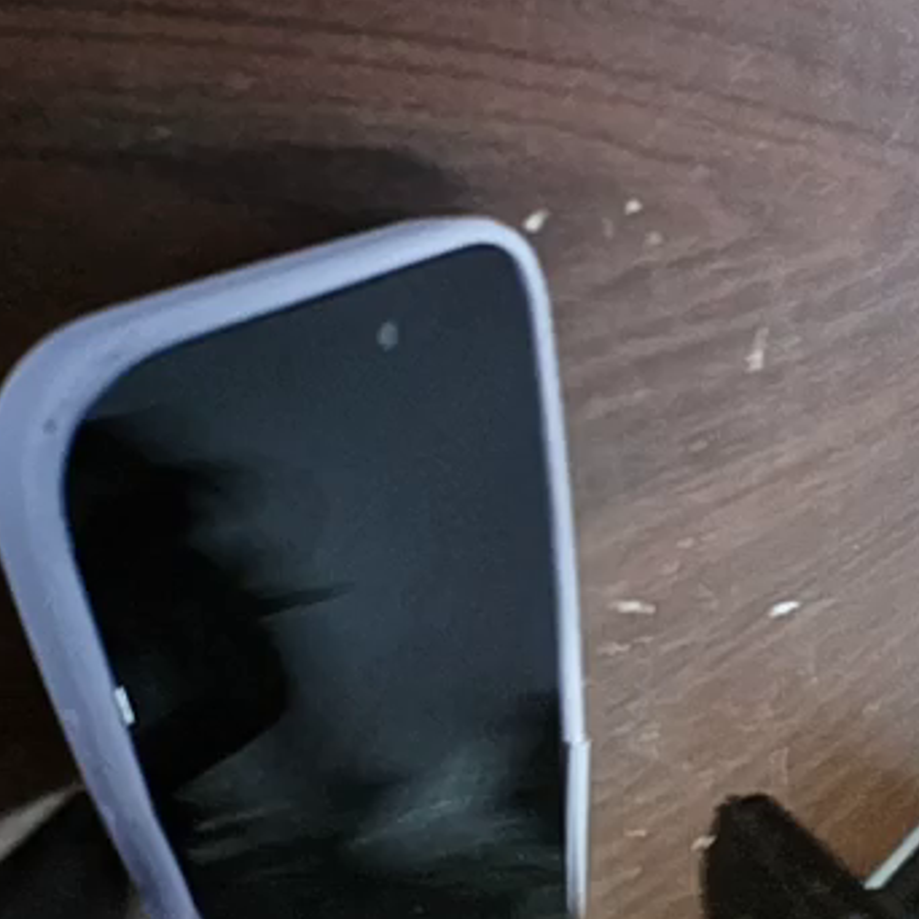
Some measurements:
Relative to the claw's center line in the wrist camera, how far up or down is the phone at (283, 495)?
up 3.7 cm
Must the end effector translate rightward to align with the phone? Yes or no?
no
Given the gripper's current pointing direction, how far ahead of the fingertips is the phone?
1.8 cm
